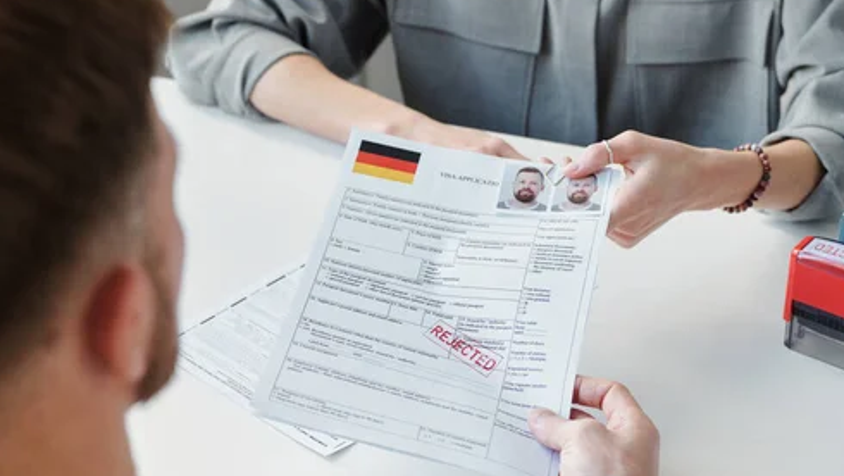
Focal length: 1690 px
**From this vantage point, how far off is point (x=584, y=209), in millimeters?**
Approximately 1239 millimeters.

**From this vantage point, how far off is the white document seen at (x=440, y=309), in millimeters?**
Approximately 1204 millimeters.

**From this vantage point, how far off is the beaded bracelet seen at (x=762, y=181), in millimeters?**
Approximately 1347 millimeters.

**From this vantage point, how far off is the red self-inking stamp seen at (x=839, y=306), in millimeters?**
Approximately 1218 millimeters.

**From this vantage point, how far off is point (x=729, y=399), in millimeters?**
Approximately 1213 millimeters.

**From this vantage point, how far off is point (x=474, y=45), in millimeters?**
Approximately 1600 millimeters.

